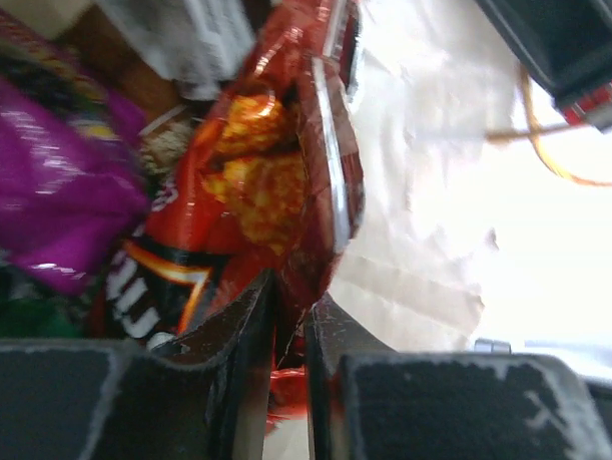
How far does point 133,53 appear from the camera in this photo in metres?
0.262

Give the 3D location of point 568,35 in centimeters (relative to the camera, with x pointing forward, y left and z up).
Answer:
(12.4, -8.4, 6.2)

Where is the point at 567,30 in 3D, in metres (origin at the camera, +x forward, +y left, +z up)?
(0.124, -0.083, 0.064)

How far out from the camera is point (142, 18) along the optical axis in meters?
0.231

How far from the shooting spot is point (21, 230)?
0.159 meters

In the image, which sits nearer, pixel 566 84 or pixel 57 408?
pixel 57 408

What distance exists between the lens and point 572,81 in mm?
128

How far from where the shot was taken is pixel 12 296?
0.536 feet

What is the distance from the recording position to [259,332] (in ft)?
0.330

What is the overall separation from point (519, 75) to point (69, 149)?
0.192m

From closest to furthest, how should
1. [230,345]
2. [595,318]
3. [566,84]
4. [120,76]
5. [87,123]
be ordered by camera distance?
[230,345] < [566,84] < [87,123] < [120,76] < [595,318]

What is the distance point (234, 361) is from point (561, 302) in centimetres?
71.7

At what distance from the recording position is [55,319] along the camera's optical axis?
17.7cm

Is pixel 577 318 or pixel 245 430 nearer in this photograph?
pixel 245 430

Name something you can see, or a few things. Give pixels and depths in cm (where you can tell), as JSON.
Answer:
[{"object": "purple packet", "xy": [56, 208], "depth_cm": 16.8}, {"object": "red snack packet", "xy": [276, 167]}]

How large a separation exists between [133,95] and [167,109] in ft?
0.083

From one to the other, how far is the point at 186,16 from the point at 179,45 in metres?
0.027

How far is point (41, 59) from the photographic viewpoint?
23.4cm
